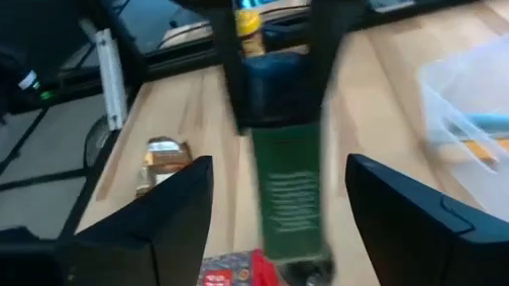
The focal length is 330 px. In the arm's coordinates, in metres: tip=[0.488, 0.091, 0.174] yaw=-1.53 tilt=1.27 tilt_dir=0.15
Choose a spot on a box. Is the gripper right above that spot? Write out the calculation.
Box: pixel (290, 189)
Going straight down, the gripper lands at: (310, 228)
Gap right in the picture ≈ -0.003 m
Gap up in the picture ≈ 0.006 m
Picture right, in the arm's axes = (cos(yaw), sin(yaw)) = (cos(-1.53), sin(-1.53)) = (0.041, -0.999)
Picture up, in the arm's axes = (-sin(yaw), cos(yaw)) = (0.999, 0.041)
Move = gap right × picture right + gap up × picture up = -0.003 × (0.041, -0.999) + 0.006 × (0.999, 0.041) = (0.006, 0.003) m
Goal = tip + move = (0.488, 0.091) + (0.006, 0.003) = (0.494, 0.094) m
Distance to move = √(0.006² + 0.003²) = 0.007 m
Lined up (within 0.02 m)? 0.007 < 0.02, so yes
